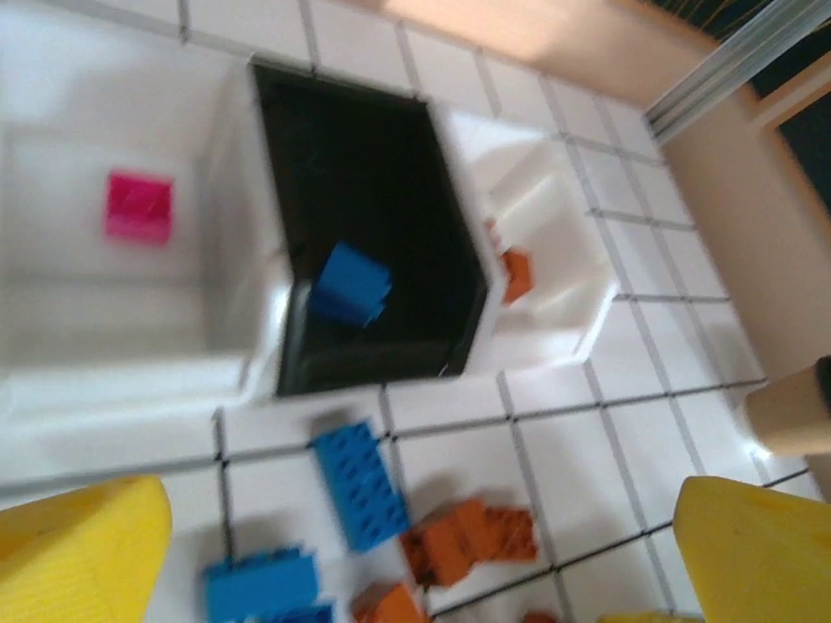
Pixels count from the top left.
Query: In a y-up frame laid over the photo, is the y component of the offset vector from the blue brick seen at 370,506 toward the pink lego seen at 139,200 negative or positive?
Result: Positive.
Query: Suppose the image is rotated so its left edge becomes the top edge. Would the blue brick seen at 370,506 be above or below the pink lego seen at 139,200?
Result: Below.
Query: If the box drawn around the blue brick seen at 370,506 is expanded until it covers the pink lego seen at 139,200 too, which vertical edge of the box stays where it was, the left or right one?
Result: Right.
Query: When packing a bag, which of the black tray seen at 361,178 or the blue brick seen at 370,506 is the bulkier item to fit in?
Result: The black tray.
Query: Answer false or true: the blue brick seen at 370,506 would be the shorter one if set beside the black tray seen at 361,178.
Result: True.
